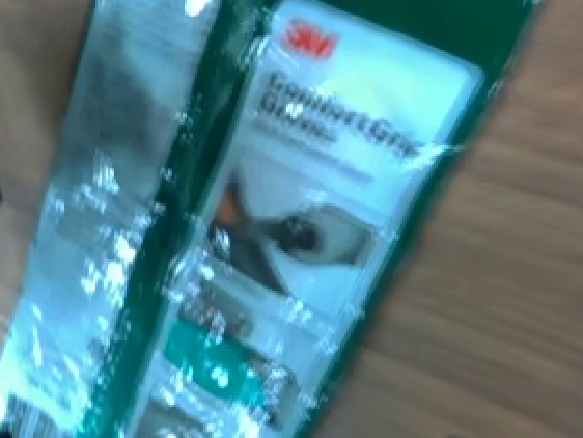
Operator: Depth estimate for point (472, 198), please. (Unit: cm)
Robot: 20 cm
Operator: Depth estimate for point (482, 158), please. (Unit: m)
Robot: 0.20 m
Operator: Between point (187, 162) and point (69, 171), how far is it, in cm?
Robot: 6 cm
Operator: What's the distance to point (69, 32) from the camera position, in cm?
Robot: 25 cm
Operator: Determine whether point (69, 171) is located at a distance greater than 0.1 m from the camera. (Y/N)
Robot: Y
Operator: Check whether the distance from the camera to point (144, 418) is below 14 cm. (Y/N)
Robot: N
